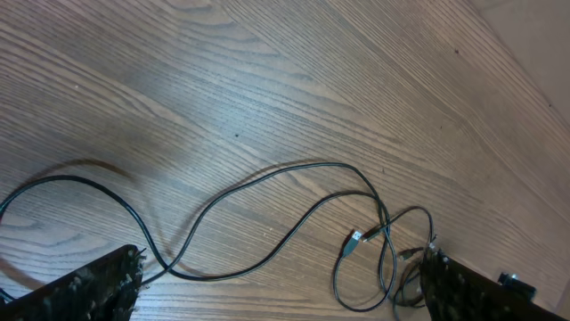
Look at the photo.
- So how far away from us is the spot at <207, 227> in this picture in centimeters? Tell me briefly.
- The spot at <207, 227> sits about 35.9 cm away.
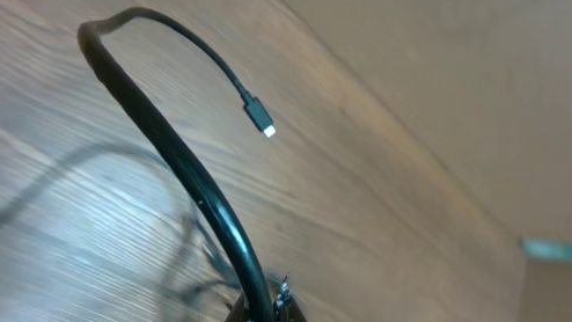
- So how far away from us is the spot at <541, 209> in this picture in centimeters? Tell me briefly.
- The spot at <541, 209> sits about 82.3 cm away.
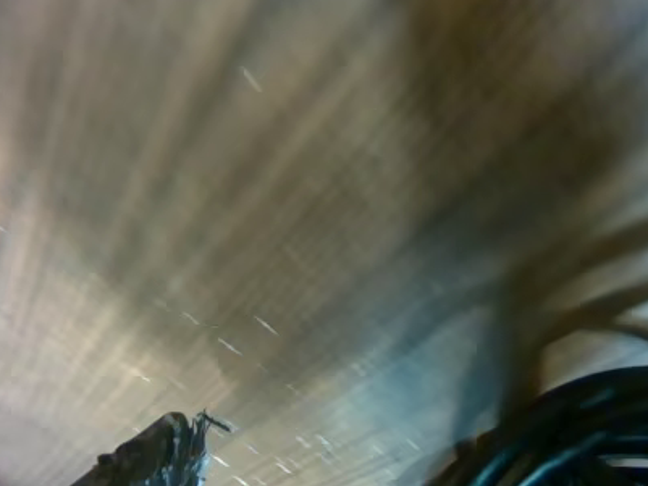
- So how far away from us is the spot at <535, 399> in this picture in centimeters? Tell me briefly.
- The spot at <535, 399> sits about 9.4 cm away.
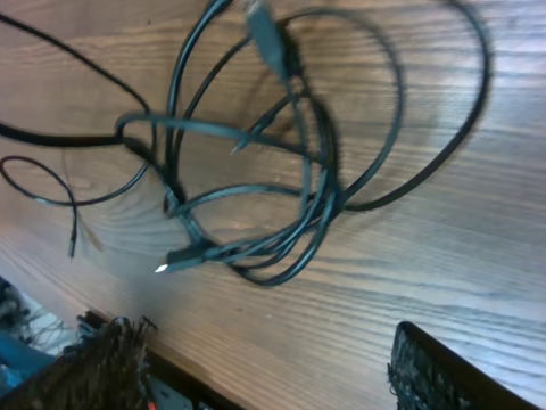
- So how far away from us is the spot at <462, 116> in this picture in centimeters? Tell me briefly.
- The spot at <462, 116> sits about 20.3 cm away.
